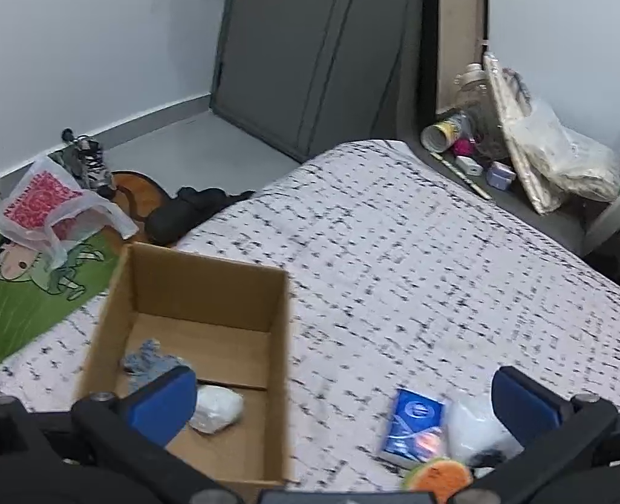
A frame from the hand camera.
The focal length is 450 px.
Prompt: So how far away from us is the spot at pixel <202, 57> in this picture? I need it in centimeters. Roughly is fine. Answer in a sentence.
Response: From the lens, the spot at pixel <202, 57> is about 155 cm away.

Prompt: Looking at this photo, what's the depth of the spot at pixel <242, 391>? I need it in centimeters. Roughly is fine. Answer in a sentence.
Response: Relative to the camera, the spot at pixel <242, 391> sits at a depth of 40 cm.

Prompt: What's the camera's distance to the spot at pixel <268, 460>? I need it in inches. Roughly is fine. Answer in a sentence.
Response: The spot at pixel <268, 460> is at a depth of 13 in.

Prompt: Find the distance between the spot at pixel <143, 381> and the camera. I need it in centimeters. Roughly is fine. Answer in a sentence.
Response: Relative to the camera, the spot at pixel <143, 381> sits at a depth of 37 cm.

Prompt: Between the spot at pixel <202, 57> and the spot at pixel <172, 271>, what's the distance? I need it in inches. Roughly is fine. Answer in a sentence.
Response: Going straight from the spot at pixel <202, 57> to the spot at pixel <172, 271> covers 55 in.

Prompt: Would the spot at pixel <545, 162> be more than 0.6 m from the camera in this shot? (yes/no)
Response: yes

